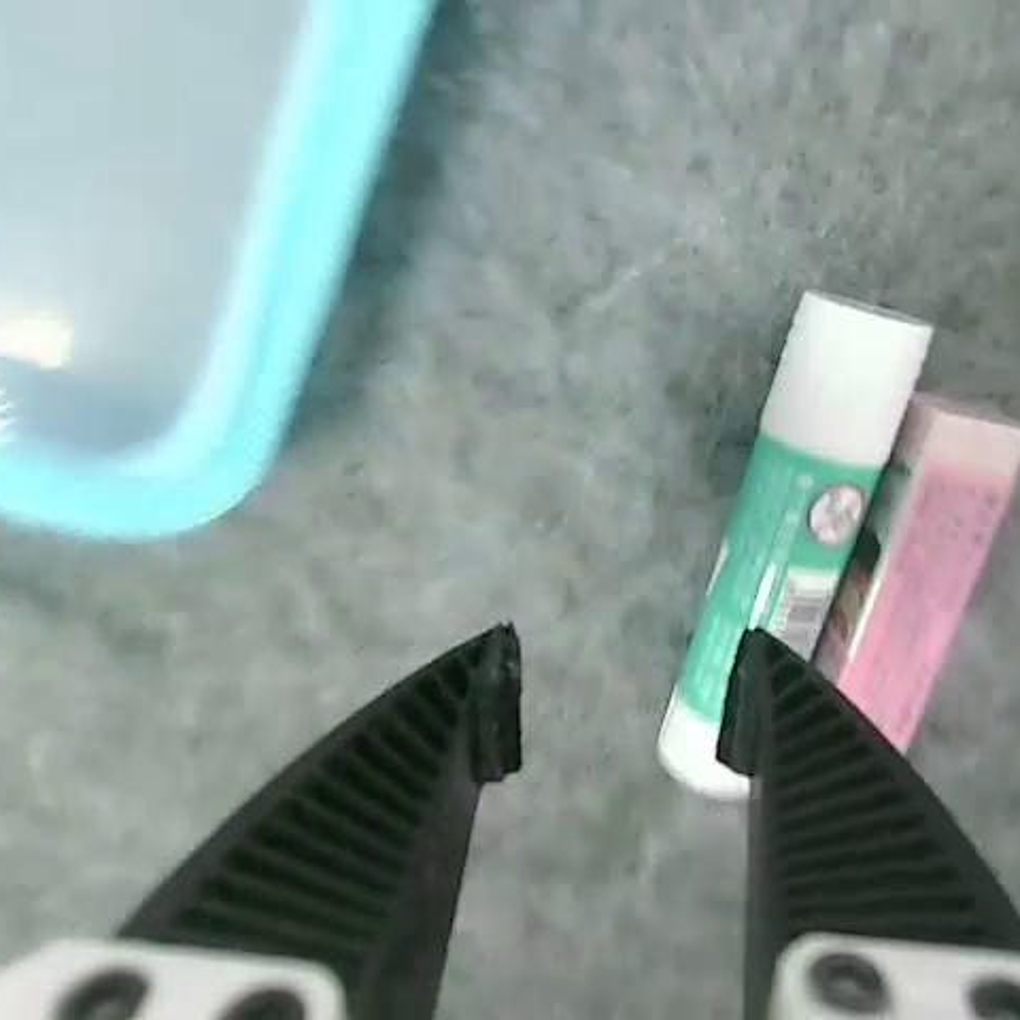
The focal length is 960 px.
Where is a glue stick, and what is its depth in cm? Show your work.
Position in the image: (797, 513)
Edge pixels: (726, 529), (845, 569)
Span in pixels = √((845 - 726)² + (569 - 529)²) = 126 px
Physical span ≈ 1.9 cm
Depth = focal length · physical span / span in pixels = 960 · 1.9 / 126 = 14.5 cm
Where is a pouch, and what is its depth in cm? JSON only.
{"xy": [319, 202], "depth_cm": 14.6}
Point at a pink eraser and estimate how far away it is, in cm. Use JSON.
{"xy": [944, 542], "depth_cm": 15.2}
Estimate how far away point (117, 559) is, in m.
0.17
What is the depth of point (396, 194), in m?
0.15
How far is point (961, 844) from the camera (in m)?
0.09
